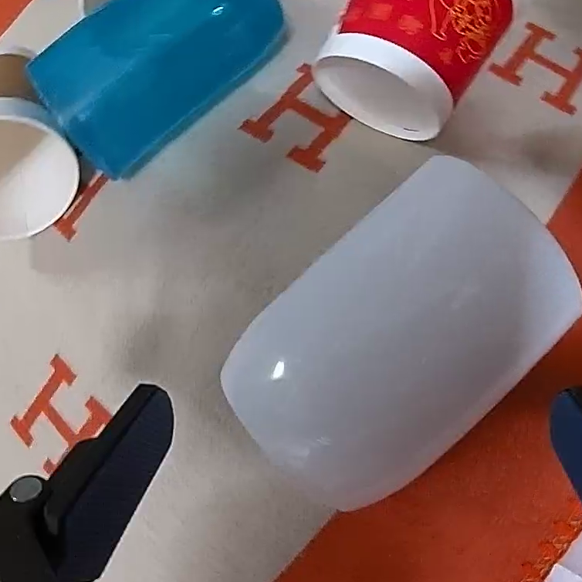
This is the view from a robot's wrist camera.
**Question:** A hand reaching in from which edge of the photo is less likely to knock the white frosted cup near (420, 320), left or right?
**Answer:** left

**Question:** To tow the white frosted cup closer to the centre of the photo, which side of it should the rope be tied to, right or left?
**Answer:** left

